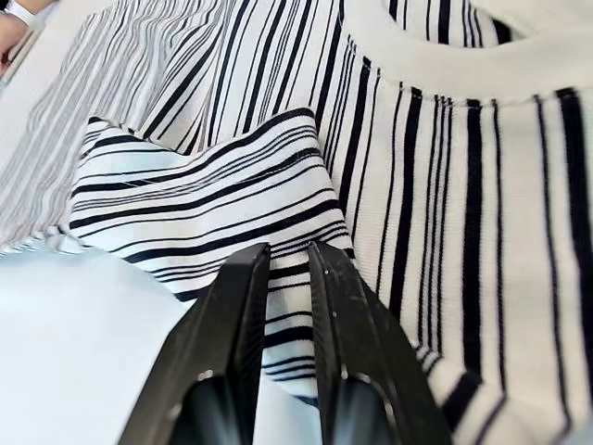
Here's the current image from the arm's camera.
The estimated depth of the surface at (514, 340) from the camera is 0.076 metres.
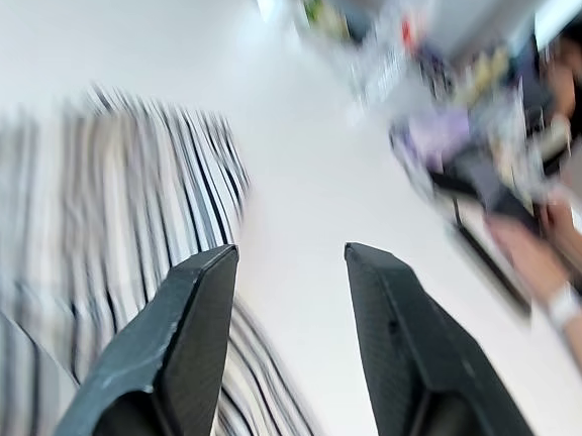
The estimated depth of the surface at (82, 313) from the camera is 0.133 metres.
